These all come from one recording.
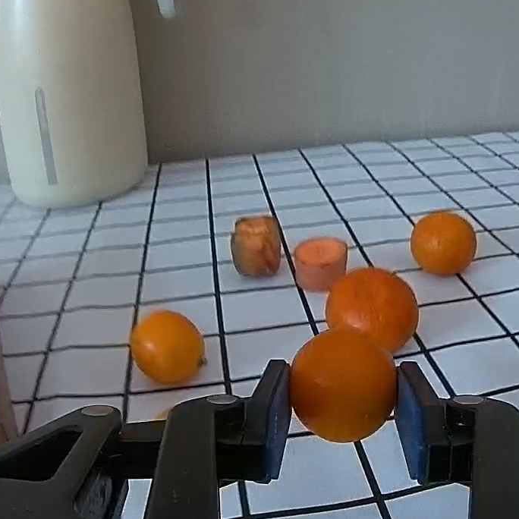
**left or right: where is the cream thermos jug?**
left

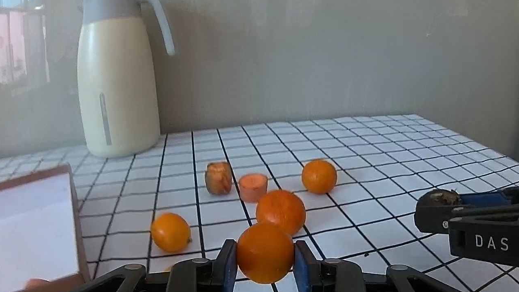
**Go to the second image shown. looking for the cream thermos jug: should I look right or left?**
left

